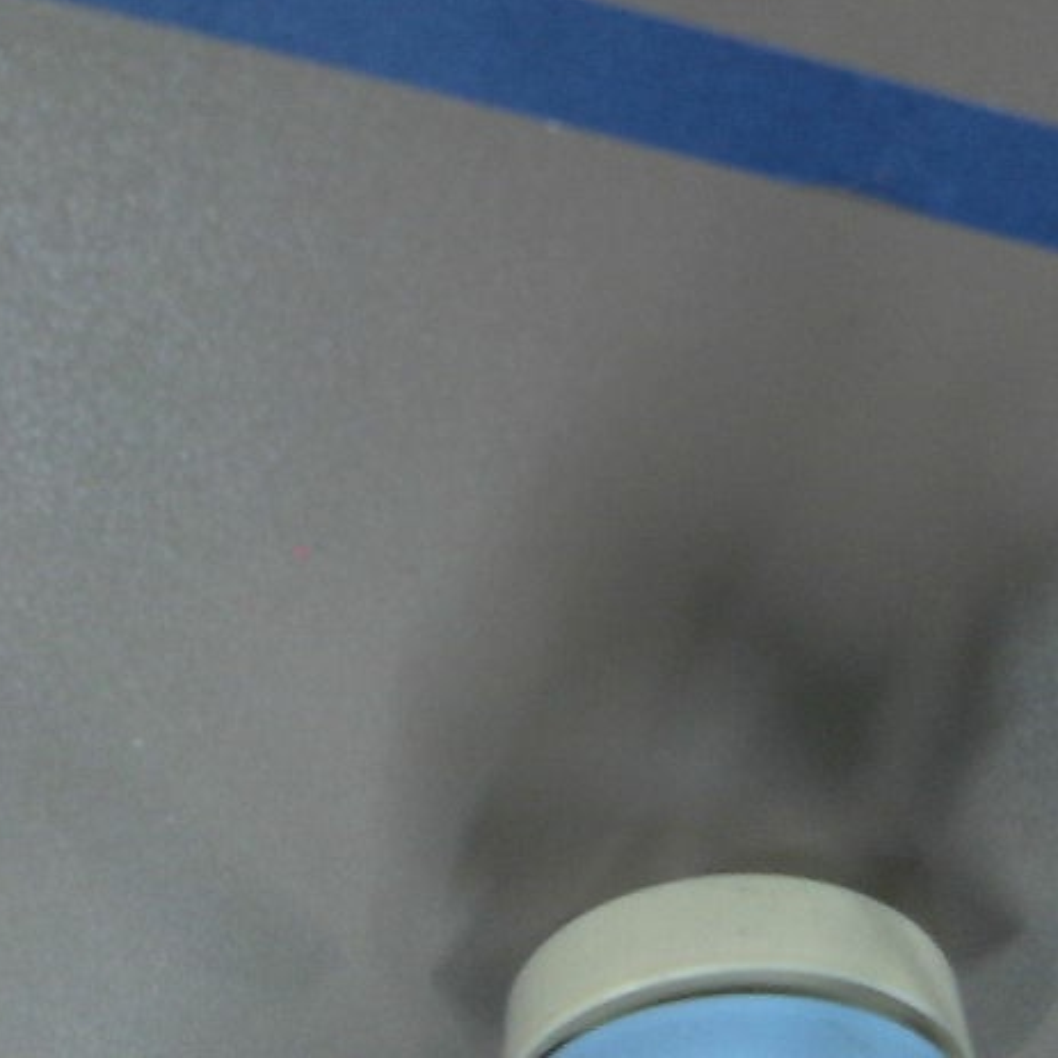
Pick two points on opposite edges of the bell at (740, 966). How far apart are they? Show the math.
Physical span ≈ 6.0 cm
Edge pixels: (524, 966), (949, 966)
Span in the image = 949 − 524 = 425 px
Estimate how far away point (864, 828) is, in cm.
15.2
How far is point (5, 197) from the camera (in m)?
0.102
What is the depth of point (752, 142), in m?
0.100
